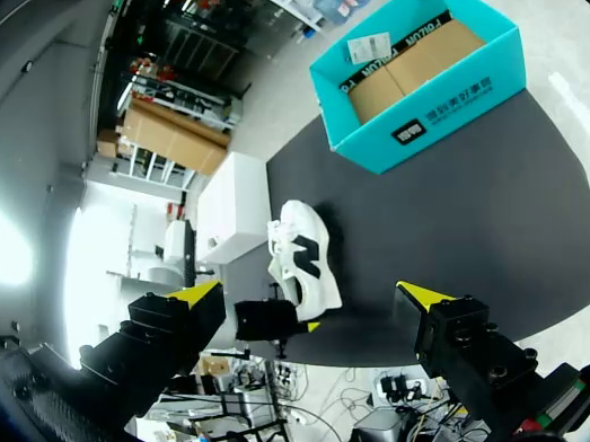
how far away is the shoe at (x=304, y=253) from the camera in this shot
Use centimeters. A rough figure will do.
roughly 50 cm
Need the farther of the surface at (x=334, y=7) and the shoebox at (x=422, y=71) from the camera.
the surface at (x=334, y=7)
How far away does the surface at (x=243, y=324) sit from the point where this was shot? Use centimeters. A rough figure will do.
roughly 34 cm
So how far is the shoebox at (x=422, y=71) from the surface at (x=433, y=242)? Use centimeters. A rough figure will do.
roughly 39 cm
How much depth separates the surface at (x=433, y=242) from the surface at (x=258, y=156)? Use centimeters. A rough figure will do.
roughly 226 cm
